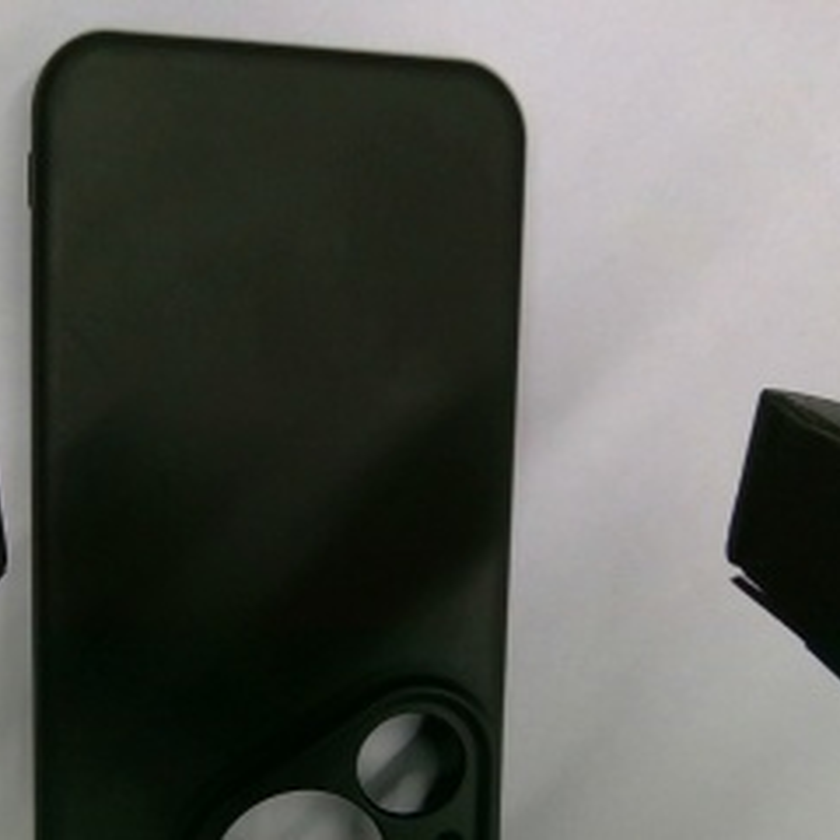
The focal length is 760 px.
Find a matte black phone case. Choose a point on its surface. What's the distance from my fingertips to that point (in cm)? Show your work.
Where the fingertips would meet: pixel (386, 433), depth ≈ 11.2 cm
Matte black phone case: pixel (278, 183), depth ≈ 11.8 cm
Ahead = object depth - fingertip depth = 11.8 - 11.2 = 0.6 cm
Right of the fingertips ≈ -1.6 cm
Down from the fingertips ≈ -3.9 cm
Straight-line distance = sqrt(ahead^2 + right^2 + down^2) = sqrt(0.6^2 + (-1.6)^2 + (-3.9)^2) = 4.3 cm
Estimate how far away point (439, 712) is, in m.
0.126
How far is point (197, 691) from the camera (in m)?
0.122
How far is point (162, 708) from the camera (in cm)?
12.2
